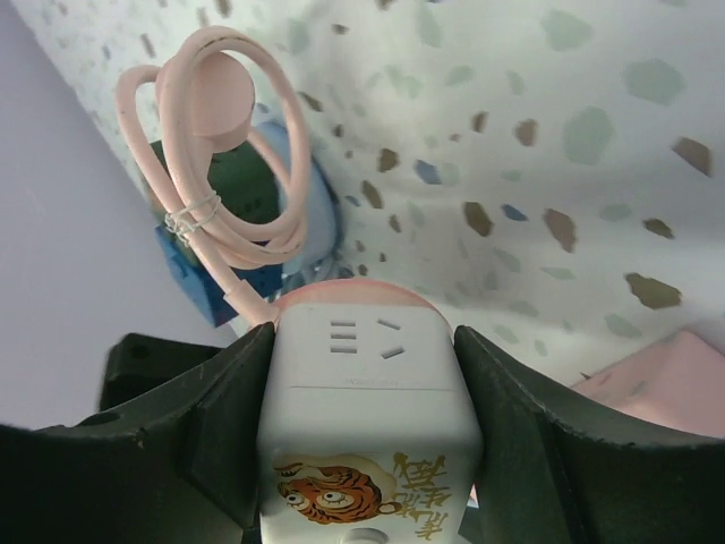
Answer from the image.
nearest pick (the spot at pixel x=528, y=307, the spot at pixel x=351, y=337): spot at pixel x=351, y=337
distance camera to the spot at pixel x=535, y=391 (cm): 8.8
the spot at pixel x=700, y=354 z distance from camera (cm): 15.8
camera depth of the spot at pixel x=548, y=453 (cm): 7.2
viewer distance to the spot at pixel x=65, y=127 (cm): 63.0
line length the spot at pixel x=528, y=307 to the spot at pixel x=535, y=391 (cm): 14.0
